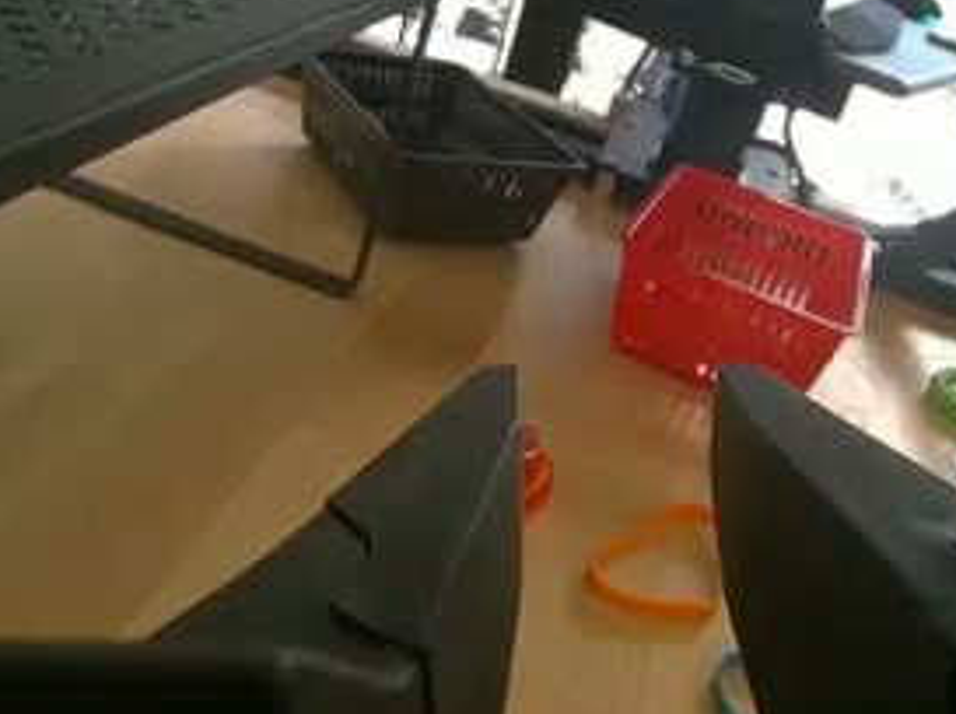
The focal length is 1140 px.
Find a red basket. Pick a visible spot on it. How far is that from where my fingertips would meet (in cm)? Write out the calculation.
Where the fingertips would meet: pixel (611, 421), depth ≈ 11.0 cm
Red basket: pixel (733, 246), depth ≈ 64.0 cm
Ahead = object depth - fingertip depth = 64.0 - 11.0 = 53.0 cm
Right of the fingertips ≈ 11.8 cm
Down from the fingertips ≈ -0.6 cm
Distance = sqrt(ahead^2 + right^2 + down^2) = sqrt(53.0^2 + 11.8^2 + (-0.6)^2) = 54.3 cm
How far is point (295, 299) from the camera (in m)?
0.50
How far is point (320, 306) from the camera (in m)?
0.50
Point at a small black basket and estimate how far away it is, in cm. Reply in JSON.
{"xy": [478, 169], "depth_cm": 57.2}
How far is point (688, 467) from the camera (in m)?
0.46
